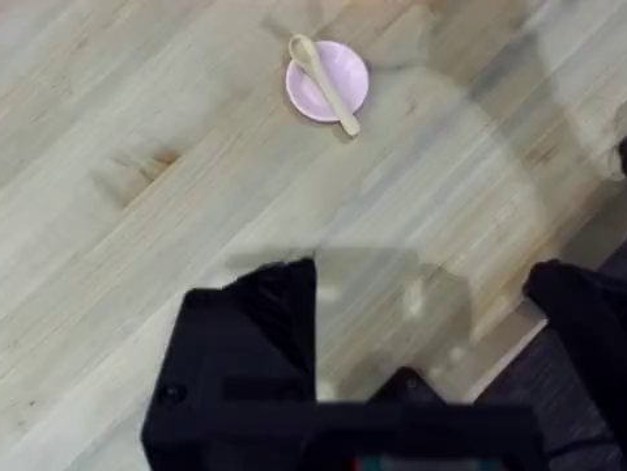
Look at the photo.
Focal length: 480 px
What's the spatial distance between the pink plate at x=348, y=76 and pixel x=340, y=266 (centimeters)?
18.3 centimetres
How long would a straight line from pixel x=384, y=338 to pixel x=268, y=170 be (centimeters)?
19.3 centimetres
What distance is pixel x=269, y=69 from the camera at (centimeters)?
46.4 centimetres
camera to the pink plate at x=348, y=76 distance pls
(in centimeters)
46.0 centimetres
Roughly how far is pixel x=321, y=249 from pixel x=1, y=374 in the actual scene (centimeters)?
30.9 centimetres
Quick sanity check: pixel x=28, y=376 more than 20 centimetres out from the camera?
yes
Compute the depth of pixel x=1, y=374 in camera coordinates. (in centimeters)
42.7 centimetres
